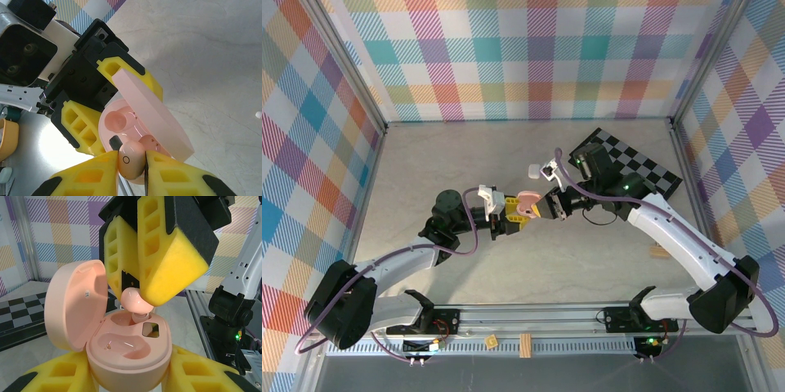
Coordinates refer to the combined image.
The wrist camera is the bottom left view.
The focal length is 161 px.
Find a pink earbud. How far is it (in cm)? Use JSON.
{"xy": [135, 302], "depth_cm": 8.4}
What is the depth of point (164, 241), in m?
0.077
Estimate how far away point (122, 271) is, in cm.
9.9
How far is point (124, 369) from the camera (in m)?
0.058
